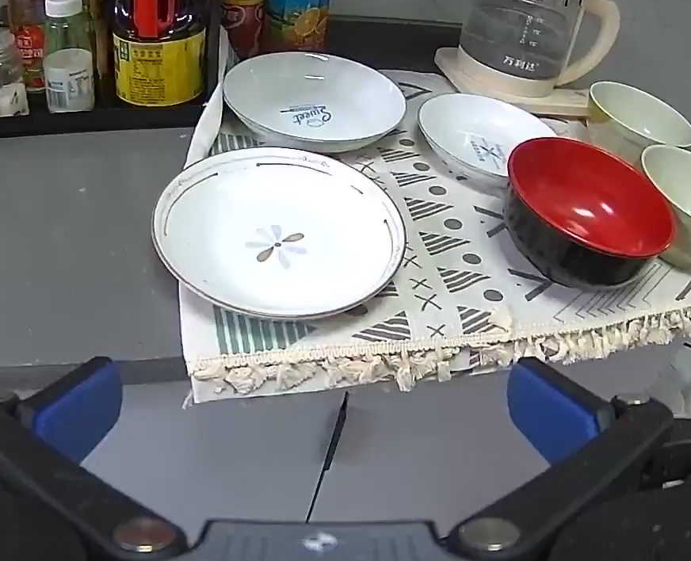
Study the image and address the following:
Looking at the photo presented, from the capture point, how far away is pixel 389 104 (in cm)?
61.6

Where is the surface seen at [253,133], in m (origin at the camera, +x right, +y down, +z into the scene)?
(-0.093, -0.149, 0.581)

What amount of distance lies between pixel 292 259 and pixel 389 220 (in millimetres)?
86

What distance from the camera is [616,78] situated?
3.160ft

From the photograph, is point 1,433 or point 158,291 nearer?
point 1,433

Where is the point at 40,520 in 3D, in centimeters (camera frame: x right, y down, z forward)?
(-3.5, 2.9, 5.8)

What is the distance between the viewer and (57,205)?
1.538 ft

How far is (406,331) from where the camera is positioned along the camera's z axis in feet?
1.411

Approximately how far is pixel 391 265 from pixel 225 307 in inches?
5.05

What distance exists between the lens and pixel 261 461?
560 millimetres

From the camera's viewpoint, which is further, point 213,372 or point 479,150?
point 479,150

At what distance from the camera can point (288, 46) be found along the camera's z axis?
668 millimetres

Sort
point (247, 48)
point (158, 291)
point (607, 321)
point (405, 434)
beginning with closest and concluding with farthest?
point (158, 291), point (607, 321), point (405, 434), point (247, 48)

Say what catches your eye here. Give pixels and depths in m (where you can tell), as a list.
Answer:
- patterned cloth (449, 279): 0.476 m
- smaller white dish (473, 137): 0.636 m
- flat flower plate (280, 232): 0.475 m
- red-and-black bowl (589, 212): 0.527 m
- glass kettle (533, 26)

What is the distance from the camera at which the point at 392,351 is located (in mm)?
425

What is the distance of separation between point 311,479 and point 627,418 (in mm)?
566

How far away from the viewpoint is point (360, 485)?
65.8 cm

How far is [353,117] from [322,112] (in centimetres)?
3.5
